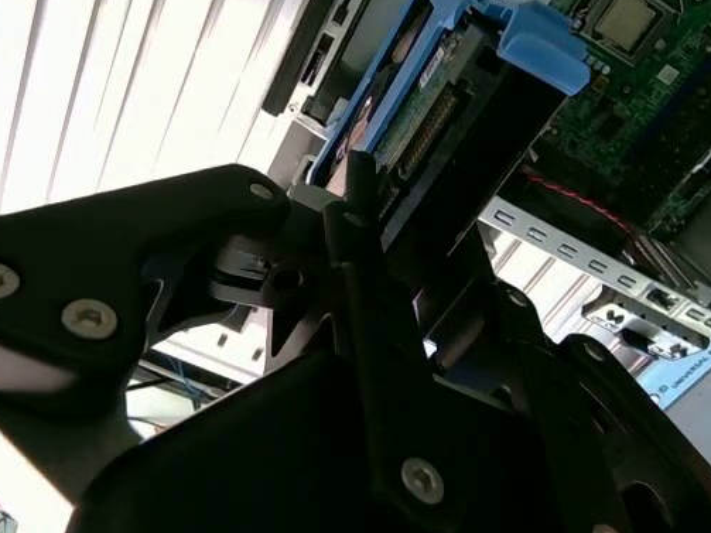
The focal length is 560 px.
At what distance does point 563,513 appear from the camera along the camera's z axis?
7.2 centimetres

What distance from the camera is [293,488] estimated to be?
0.066 metres

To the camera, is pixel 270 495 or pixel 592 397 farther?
pixel 592 397

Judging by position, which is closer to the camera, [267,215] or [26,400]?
[26,400]

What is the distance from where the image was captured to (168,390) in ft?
5.181

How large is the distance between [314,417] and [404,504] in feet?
0.058

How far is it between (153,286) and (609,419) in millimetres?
88

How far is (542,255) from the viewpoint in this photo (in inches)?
20.46

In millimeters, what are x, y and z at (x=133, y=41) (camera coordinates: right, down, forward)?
(-173, -176, 431)

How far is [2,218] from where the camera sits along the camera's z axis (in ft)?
0.255

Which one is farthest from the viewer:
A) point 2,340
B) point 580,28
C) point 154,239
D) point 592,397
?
point 580,28

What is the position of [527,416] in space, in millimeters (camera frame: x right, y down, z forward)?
(28, 24, 90)

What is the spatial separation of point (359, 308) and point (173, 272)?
3.2cm

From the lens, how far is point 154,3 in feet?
1.362

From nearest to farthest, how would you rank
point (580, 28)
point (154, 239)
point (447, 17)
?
point (154, 239), point (447, 17), point (580, 28)

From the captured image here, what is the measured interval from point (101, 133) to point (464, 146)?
0.435m

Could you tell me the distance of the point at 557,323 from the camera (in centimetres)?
56.1

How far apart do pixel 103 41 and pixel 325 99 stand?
25.3cm

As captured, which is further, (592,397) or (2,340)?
(592,397)

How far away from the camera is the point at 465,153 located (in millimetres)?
122

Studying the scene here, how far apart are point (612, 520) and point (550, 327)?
516 mm

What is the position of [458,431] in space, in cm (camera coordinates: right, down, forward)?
(1.5, 2.5, 8.4)

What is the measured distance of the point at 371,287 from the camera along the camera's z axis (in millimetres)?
97
